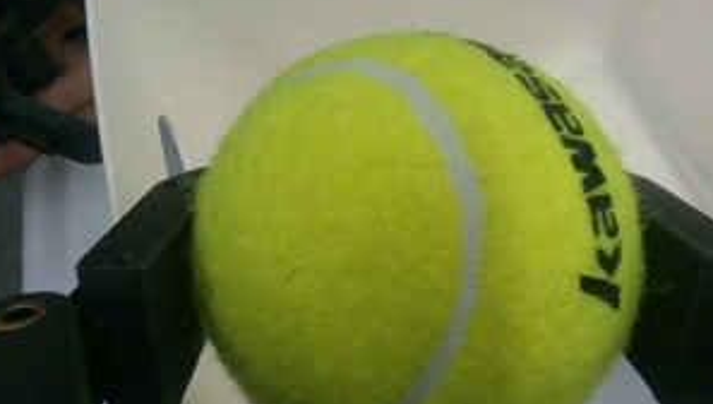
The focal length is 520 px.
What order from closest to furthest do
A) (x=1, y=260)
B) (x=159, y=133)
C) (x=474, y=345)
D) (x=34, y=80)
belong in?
1. (x=474, y=345)
2. (x=159, y=133)
3. (x=34, y=80)
4. (x=1, y=260)

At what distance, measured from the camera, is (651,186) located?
0.309 ft

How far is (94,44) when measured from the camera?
15.2 cm

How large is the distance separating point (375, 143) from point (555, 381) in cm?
3.8

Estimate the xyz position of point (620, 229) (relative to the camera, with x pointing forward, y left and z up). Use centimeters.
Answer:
(7.1, -3.6, -0.4)

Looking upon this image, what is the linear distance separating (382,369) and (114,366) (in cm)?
4.0

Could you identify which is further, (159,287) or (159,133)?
(159,133)

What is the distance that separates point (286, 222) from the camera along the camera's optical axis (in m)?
0.069

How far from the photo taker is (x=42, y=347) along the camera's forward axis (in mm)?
64

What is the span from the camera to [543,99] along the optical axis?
7.3cm

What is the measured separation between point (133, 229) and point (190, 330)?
0.019m

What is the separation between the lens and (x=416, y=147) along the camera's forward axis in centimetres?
6.6

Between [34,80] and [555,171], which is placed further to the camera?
[34,80]

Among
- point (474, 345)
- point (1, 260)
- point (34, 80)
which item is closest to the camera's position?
point (474, 345)

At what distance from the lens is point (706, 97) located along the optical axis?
258 millimetres

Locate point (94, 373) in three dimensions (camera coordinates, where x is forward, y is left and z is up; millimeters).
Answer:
(76, 38, -25)

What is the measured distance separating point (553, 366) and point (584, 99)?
10.75 inches

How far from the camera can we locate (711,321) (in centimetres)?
7.4

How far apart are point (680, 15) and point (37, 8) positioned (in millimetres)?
317

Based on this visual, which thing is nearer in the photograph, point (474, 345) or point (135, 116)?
point (474, 345)

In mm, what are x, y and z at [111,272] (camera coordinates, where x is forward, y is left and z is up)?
(71, 33, -10)

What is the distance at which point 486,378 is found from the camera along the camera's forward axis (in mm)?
65

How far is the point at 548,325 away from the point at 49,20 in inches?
12.24
